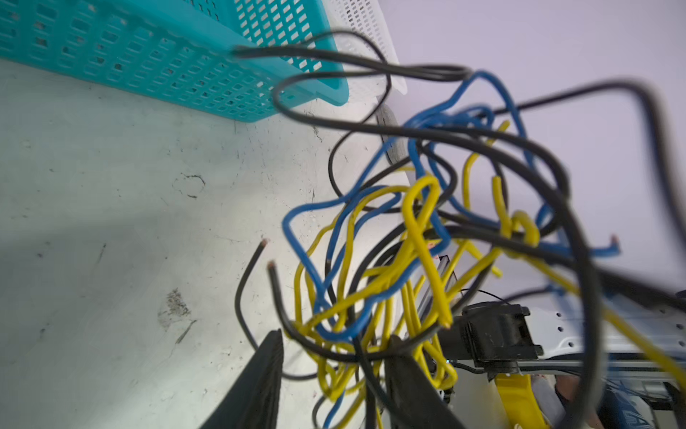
Could you figure out which of the spot at pixel (451, 397) and the spot at pixel (511, 62) is farther away?
=> spot at pixel (511, 62)
Please give distance of the spot at pixel (451, 397) from the spot at pixel (111, 308). (Unit: cm)
=> 51.2
depth check: the spot at pixel (315, 88) vs the spot at pixel (149, 283), which is farther
=> spot at pixel (315, 88)
Estimate how far the spot at pixel (511, 62) lies from the spot at pixel (315, 88) in the physical scene. (Unit: cm)
=> 60.3
From this vantage point, how far off is the spot at pixel (111, 308)? (Unit: cm)
=> 13.5
